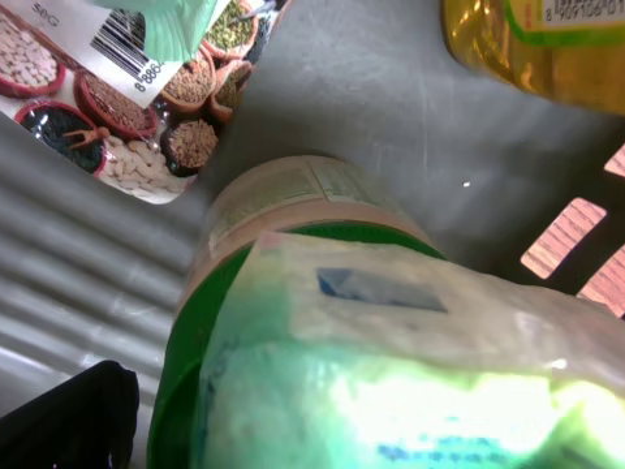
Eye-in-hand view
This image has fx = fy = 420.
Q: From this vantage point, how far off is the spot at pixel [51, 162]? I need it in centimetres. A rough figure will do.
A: 13 cm
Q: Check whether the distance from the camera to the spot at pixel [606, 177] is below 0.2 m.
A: yes
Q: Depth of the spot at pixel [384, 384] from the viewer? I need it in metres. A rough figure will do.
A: 0.03 m
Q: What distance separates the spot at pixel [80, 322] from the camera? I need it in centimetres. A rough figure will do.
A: 15 cm
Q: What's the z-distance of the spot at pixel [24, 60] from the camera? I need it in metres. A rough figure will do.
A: 0.10 m
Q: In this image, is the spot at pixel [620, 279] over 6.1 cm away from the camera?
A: yes
